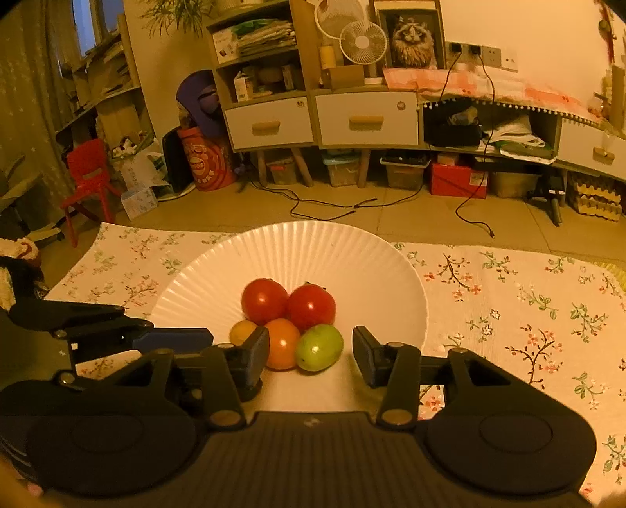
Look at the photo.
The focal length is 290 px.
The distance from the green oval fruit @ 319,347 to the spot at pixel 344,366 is 2.3 cm.
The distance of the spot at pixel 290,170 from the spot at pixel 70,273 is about 97.5 cm.
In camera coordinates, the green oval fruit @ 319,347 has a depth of 17.4 cm.
